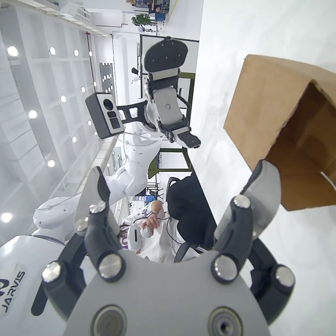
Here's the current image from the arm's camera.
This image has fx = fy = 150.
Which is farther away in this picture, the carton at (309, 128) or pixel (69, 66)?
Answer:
pixel (69, 66)
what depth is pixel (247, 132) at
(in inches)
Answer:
5.2 in
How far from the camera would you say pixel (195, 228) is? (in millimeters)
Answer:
803 mm
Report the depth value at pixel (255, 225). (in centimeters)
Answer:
7.4 cm
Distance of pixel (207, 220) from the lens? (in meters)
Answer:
0.777 m
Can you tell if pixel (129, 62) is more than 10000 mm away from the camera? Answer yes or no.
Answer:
no
